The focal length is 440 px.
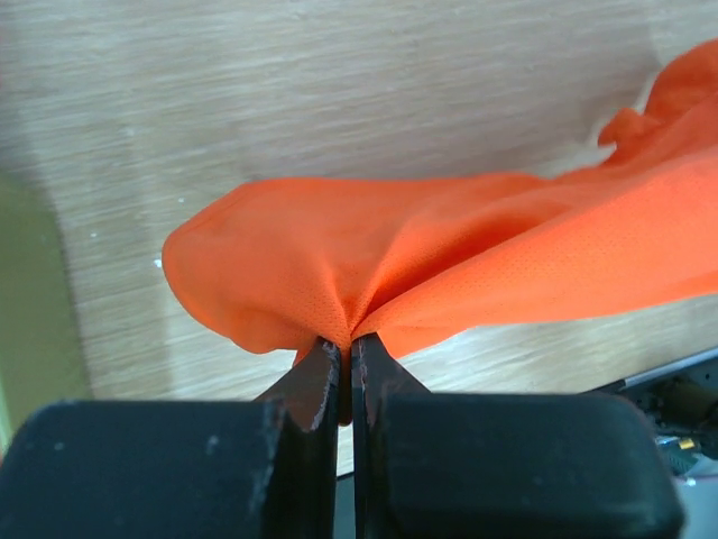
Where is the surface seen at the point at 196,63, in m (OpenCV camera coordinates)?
(-0.147, -0.188, 0.394)

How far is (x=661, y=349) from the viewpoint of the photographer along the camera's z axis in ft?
1.750

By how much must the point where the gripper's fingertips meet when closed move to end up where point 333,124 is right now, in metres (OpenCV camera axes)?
(-0.022, -0.161, 0.276)

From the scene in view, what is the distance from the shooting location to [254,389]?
43.6 centimetres

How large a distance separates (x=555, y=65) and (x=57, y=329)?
53.3 cm

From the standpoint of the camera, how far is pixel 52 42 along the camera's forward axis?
37.0cm

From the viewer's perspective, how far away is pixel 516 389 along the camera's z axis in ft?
1.630

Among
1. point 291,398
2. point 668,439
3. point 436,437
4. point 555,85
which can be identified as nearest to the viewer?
point 436,437

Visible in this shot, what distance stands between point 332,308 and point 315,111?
33.4 cm

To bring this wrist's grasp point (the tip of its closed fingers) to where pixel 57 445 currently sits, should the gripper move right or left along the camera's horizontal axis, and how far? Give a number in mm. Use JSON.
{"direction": "left", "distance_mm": 18}

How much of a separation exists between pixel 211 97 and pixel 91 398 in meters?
0.298

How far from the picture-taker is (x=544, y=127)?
470 millimetres

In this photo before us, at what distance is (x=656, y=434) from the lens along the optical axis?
20.55 inches

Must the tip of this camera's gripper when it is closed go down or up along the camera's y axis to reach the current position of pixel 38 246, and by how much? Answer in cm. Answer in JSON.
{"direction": "up", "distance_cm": 3.8}

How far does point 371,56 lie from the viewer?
426mm

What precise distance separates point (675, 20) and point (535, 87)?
19.1cm

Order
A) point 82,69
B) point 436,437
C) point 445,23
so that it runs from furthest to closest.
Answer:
1. point 445,23
2. point 82,69
3. point 436,437

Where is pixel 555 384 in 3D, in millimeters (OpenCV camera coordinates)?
(226, 130, 506)

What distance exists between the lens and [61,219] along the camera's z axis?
385 millimetres

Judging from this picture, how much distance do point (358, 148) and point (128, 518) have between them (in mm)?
426

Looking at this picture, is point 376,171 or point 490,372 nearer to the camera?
point 376,171

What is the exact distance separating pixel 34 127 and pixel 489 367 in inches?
19.47

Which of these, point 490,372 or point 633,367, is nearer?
point 490,372

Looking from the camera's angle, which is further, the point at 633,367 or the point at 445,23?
the point at 633,367

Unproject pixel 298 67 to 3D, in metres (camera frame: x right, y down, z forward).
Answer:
(-0.058, -0.192, 0.413)

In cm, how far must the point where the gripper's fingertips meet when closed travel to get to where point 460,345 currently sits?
35.2

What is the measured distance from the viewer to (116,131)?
387 millimetres
